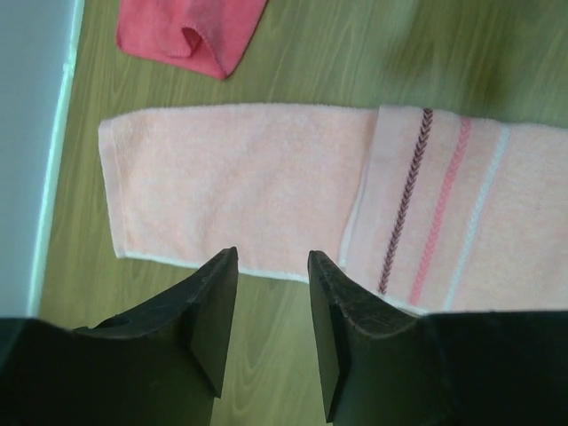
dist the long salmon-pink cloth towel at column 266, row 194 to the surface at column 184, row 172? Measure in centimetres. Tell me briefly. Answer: 9.8 cm or so.
